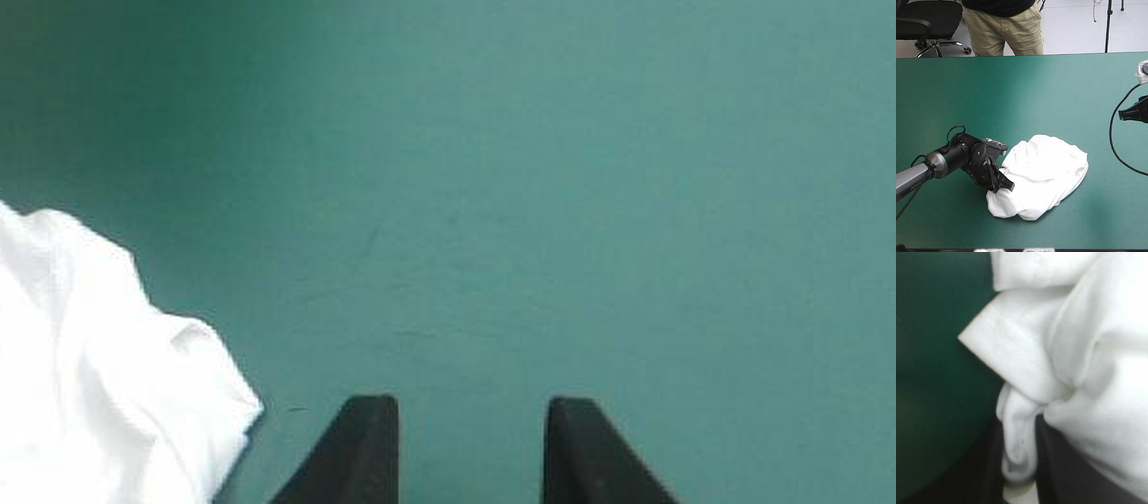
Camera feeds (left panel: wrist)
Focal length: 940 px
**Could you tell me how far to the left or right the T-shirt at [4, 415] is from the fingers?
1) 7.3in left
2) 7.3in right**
1

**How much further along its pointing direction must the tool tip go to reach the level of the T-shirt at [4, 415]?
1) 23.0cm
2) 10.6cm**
1

